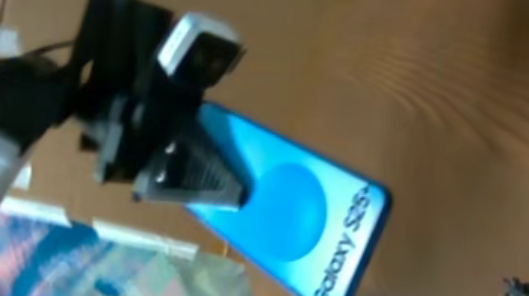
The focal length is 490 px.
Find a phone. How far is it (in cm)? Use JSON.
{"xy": [303, 228], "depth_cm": 26.6}
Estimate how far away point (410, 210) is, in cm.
50.5
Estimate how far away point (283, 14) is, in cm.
94.5
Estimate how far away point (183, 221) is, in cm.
106.0
